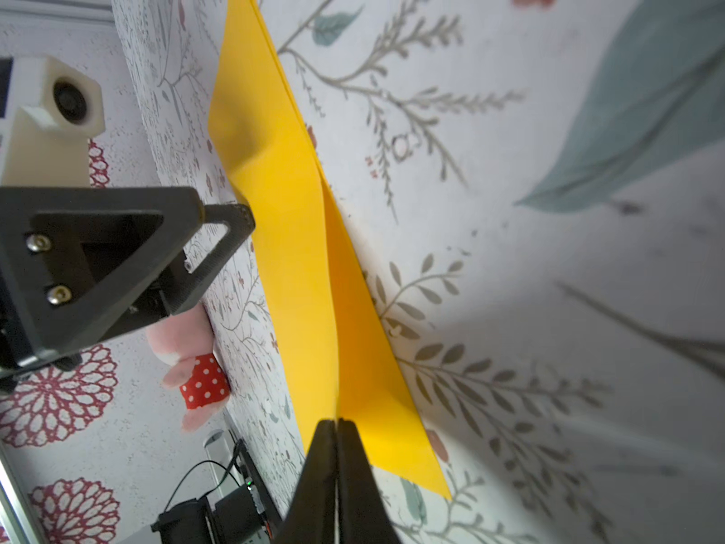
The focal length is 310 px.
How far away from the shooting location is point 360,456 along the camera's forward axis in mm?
78

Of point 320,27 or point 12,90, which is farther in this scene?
point 12,90

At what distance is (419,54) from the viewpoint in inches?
2.52

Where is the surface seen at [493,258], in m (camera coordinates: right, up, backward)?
(0.026, 0.003, -0.065)

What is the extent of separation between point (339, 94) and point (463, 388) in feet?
0.272

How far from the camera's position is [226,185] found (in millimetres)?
202

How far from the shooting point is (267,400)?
27.6 centimetres

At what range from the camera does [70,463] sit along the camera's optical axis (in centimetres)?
54.9

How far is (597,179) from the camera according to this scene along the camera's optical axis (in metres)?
0.048

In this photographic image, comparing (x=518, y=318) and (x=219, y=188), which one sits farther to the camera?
(x=219, y=188)

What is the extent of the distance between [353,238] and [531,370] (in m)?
0.060

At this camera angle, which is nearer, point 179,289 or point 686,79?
point 686,79

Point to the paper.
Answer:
[300,263]

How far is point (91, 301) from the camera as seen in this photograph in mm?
113

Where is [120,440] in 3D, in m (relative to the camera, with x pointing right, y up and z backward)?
(-0.500, -0.325, -0.593)

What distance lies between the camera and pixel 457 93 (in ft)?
0.198

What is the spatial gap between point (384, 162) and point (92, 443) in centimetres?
80.5

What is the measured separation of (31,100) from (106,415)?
667 mm
